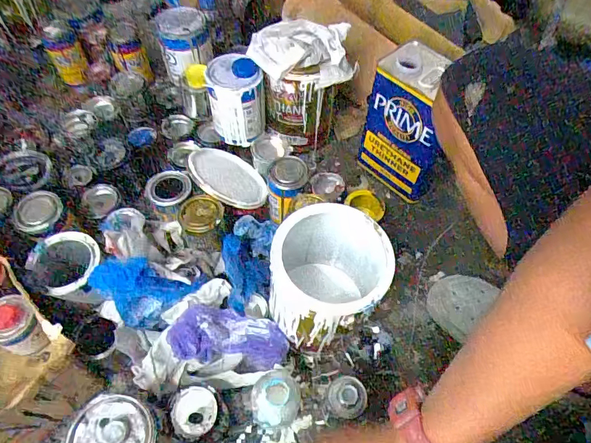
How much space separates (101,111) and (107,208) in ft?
0.74

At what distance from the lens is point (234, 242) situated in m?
0.68

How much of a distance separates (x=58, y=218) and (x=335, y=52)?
54.1 cm

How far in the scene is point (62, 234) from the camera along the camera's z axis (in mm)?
637

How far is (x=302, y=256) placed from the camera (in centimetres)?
74.0

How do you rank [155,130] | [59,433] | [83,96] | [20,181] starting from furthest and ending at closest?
[83,96], [155,130], [20,181], [59,433]

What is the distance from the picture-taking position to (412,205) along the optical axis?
83.6 centimetres

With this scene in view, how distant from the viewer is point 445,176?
749 mm

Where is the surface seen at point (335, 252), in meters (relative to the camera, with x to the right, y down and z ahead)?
(0.067, 0.051, 0.687)

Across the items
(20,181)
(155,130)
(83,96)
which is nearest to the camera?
(20,181)

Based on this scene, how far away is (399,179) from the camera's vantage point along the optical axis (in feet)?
2.69

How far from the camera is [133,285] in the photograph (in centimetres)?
58.4

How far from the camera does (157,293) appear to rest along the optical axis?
1.990 ft

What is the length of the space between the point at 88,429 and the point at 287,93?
0.60 m

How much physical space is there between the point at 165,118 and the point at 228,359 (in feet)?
1.64

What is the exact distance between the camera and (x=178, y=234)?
0.67m

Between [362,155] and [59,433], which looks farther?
[362,155]

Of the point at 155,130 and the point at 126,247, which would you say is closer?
the point at 126,247

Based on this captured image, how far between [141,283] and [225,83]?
0.37 meters

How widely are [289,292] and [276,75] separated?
1.304ft

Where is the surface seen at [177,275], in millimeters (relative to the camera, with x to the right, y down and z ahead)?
(-177, 81, 619)

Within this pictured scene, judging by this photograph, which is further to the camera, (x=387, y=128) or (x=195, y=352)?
(x=387, y=128)

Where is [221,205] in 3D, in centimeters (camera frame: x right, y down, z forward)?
(-12.1, -2.6, 67.5)
